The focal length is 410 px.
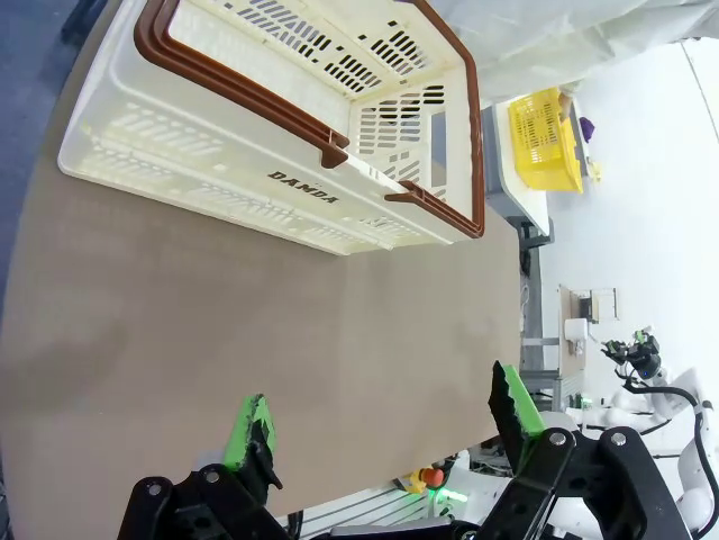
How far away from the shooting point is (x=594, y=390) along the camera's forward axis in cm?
350.5

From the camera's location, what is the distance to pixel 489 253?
98.5cm

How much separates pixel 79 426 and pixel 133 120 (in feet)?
0.82

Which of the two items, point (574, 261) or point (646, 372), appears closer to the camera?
point (646, 372)

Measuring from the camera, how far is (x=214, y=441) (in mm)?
376

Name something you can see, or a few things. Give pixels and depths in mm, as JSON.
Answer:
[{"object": "Shopping basket", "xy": [225, 170], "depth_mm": 294}]

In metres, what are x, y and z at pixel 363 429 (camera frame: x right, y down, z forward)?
(0.005, 0.217, 0.561)

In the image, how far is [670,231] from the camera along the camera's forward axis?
3306mm

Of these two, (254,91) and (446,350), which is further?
(446,350)

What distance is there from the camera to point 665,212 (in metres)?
3.35

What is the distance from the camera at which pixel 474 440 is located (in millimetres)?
851

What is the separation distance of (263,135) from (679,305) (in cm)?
440.1

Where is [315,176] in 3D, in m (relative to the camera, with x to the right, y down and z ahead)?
(-0.034, -0.076, 0.298)

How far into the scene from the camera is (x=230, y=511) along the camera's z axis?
8.3 cm

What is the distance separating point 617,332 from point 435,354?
387.8 centimetres

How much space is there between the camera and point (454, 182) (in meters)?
0.45

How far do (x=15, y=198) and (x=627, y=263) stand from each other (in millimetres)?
4739

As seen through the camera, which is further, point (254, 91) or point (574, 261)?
point (574, 261)
